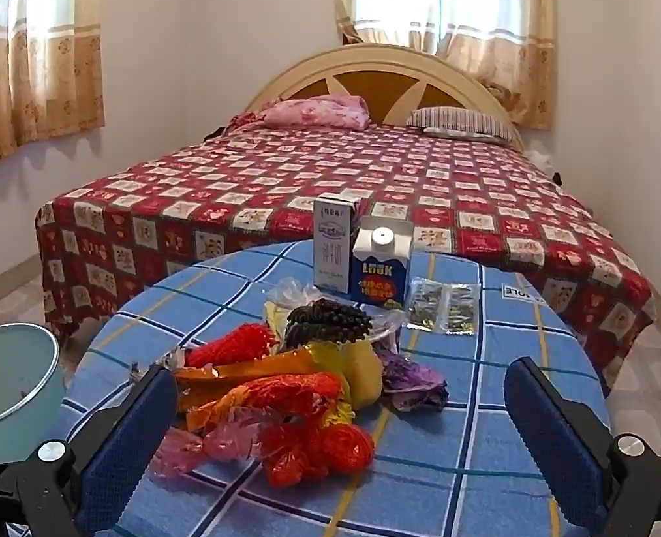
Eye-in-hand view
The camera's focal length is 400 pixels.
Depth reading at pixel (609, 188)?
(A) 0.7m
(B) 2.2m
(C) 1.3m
B
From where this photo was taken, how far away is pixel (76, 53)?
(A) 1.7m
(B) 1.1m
A
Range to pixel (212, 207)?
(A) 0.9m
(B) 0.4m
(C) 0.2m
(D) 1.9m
A
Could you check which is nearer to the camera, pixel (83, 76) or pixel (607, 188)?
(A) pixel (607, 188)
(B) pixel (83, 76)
B
